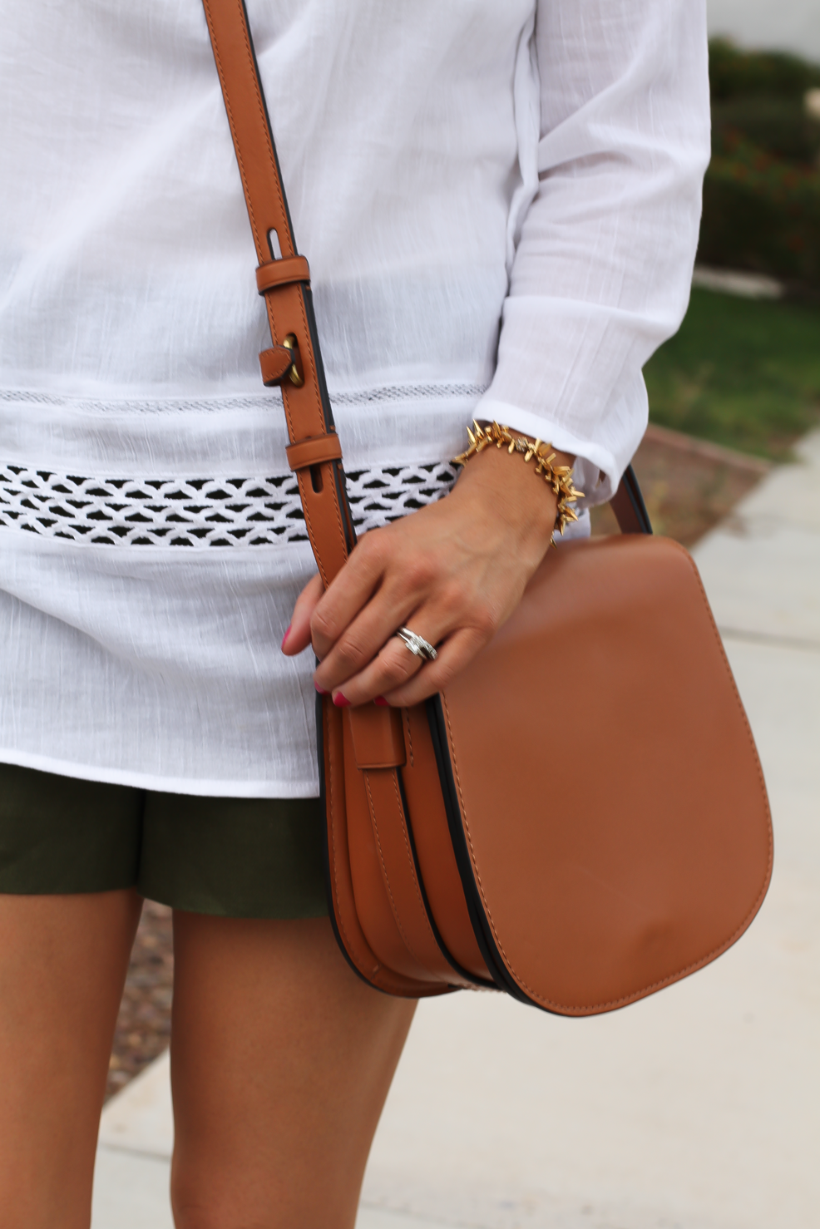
In this image, the depth of pixel (622, 668) is roughly 0.979 metres.
The distance of pixel (622, 668) from the gold spike bracelet @ (541, 466) is about 0.125 metres.
The camera depth at the gold spike bracelet @ (541, 466) is 0.924 metres.
The estimated depth of pixel (679, 715) from the camera is 0.991 metres.
